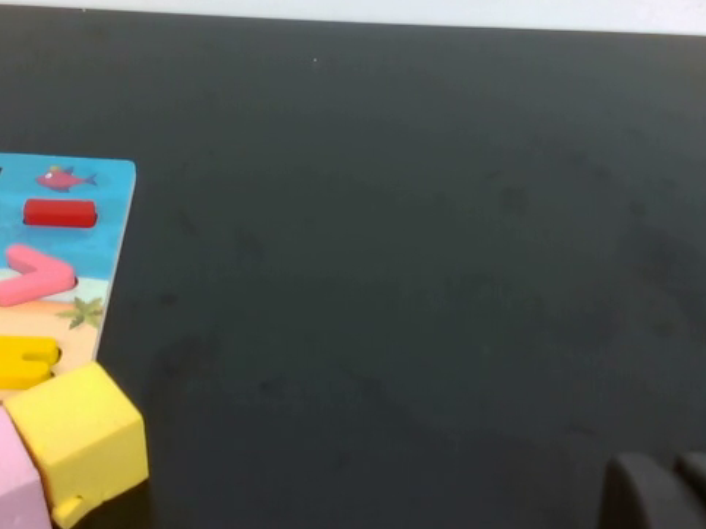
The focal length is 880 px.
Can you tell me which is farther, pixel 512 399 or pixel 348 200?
pixel 348 200

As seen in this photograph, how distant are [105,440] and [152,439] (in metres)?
0.045

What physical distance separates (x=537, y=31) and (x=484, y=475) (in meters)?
0.373

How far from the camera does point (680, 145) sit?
0.523 meters

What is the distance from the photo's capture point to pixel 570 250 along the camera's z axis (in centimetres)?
44.1

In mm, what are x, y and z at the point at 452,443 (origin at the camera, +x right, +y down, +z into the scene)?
(39, 70, 347)

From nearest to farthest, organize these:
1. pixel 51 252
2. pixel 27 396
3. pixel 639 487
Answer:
pixel 639 487, pixel 27 396, pixel 51 252

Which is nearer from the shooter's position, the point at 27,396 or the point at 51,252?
the point at 27,396

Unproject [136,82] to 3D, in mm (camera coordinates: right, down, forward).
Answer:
(-127, -107, 515)

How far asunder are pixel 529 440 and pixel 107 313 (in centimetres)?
18.2

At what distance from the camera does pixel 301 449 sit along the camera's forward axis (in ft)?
1.103

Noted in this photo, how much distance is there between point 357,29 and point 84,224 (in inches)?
10.32

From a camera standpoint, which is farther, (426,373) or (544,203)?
(544,203)

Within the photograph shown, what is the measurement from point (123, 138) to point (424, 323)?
0.198 meters

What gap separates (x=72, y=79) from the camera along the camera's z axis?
0.508m

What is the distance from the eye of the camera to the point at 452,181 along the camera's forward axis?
472 mm

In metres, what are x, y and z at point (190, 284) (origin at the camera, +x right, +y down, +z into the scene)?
(-0.073, 0.009, 0.392)

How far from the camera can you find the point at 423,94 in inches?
21.18

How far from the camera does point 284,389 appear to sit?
1.166 ft

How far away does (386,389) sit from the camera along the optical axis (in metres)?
0.362

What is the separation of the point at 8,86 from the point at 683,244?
1.227 feet

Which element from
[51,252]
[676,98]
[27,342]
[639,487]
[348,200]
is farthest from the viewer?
[676,98]

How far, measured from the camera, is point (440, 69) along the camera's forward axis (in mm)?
563
